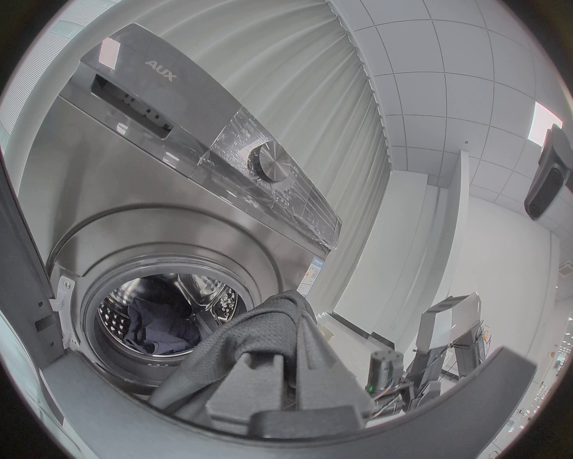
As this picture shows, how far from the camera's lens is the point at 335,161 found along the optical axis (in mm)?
1193

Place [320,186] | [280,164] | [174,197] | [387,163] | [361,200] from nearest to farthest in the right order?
[174,197] → [280,164] → [320,186] → [361,200] → [387,163]

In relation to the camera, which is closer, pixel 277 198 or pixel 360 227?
pixel 277 198

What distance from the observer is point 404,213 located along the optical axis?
2.159 m

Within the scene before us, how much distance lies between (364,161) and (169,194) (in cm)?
191.9

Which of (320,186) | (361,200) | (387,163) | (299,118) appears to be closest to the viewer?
(299,118)

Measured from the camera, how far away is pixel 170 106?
0.110 metres

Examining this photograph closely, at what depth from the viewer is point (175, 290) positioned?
44.2 centimetres

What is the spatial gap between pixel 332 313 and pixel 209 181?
2.667 meters

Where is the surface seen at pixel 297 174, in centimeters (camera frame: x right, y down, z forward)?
(2.1, -9.7, 26.9)

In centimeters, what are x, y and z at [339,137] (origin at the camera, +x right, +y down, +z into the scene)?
(44.7, -76.7, 114.4)

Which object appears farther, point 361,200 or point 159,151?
point 361,200

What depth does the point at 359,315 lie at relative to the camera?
2.043 meters

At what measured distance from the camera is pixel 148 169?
0.124 metres

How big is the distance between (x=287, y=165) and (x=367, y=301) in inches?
98.76

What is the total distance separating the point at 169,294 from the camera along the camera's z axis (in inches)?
16.70

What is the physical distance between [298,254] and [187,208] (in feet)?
0.765

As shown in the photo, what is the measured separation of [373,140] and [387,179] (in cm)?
107.1

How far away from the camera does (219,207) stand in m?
0.192

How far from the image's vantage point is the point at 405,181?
90.03 inches

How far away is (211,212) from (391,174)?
3.219 meters

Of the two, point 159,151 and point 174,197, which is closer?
point 159,151

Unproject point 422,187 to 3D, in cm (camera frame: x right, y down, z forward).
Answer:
(235.4, -71.7, 209.2)
